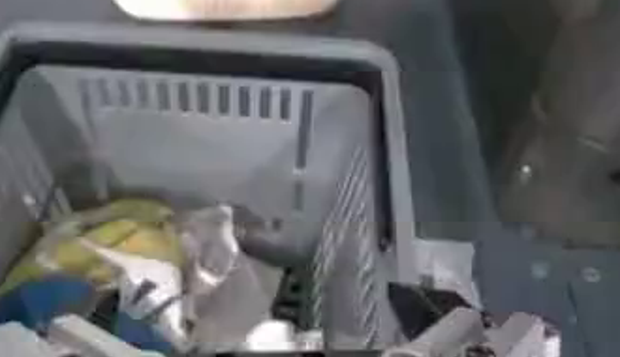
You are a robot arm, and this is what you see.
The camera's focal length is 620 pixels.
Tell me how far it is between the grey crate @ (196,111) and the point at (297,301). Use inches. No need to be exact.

8

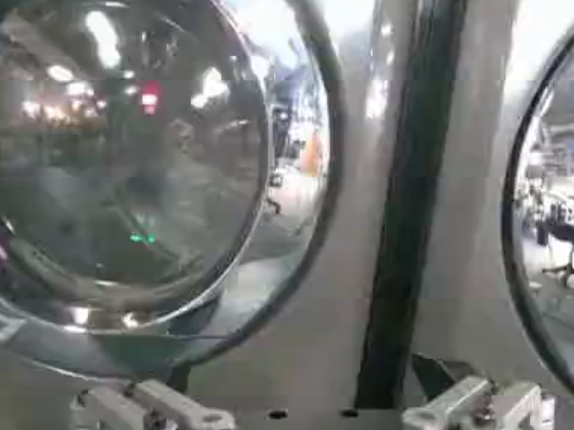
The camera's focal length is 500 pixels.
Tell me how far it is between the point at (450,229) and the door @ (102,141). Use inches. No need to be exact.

17

